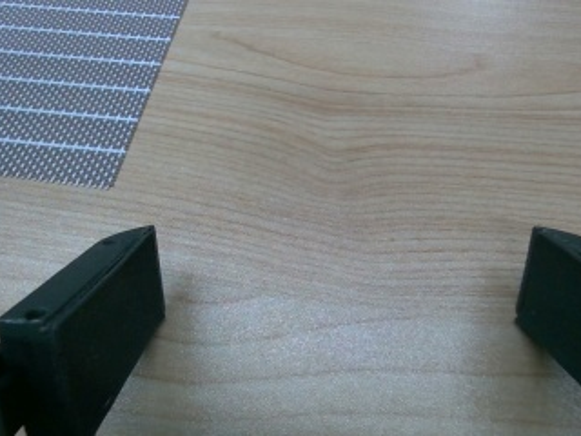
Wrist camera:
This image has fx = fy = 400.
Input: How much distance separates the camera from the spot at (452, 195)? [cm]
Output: 11.3
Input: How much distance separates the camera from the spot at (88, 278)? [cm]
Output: 6.6
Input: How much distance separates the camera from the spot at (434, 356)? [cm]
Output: 9.3
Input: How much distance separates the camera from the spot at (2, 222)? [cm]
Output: 11.3
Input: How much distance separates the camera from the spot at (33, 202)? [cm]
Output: 11.5
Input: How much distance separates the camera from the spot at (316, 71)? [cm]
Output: 13.6
